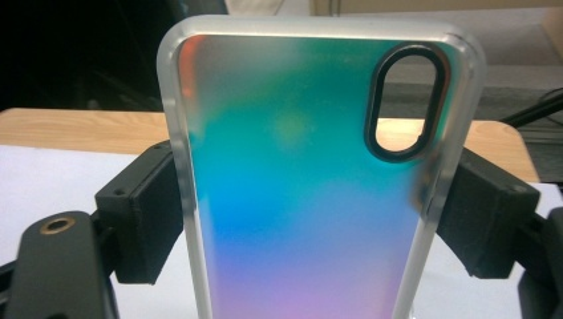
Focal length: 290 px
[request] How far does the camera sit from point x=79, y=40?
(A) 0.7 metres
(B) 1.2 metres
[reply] B
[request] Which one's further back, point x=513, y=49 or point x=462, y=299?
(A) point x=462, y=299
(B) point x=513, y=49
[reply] B
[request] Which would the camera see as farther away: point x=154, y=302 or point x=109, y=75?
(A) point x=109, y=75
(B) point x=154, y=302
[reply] A
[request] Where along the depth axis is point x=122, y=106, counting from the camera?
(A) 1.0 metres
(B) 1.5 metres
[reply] B
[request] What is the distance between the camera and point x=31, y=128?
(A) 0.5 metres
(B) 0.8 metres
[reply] A
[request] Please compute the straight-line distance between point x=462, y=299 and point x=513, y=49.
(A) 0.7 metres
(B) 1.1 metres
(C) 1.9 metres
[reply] C
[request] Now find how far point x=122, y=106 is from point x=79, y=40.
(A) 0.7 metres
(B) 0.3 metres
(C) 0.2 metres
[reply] B
